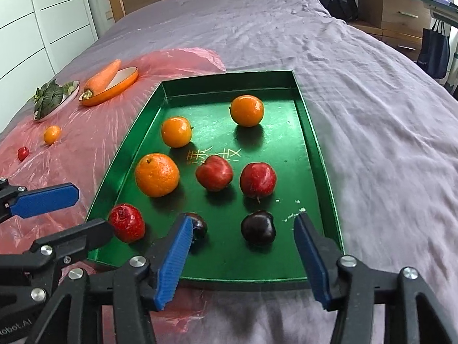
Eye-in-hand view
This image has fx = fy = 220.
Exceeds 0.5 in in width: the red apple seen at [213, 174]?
Yes
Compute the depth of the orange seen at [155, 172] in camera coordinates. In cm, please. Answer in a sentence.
In camera coordinates, the orange seen at [155, 172] has a depth of 19.6 cm.
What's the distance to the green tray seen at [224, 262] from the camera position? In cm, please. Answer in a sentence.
The distance from the camera to the green tray seen at [224, 262] is 16.5 cm.
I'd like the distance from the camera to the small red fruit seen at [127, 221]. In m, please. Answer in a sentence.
Seen from the camera, the small red fruit seen at [127, 221] lies at a depth of 0.168 m.
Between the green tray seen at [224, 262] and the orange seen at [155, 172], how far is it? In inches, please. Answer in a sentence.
The distance from the orange seen at [155, 172] to the green tray seen at [224, 262] is 4.0 in.
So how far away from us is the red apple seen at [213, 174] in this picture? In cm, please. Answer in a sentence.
From where the picture was taken, the red apple seen at [213, 174] is about 19.8 cm away.
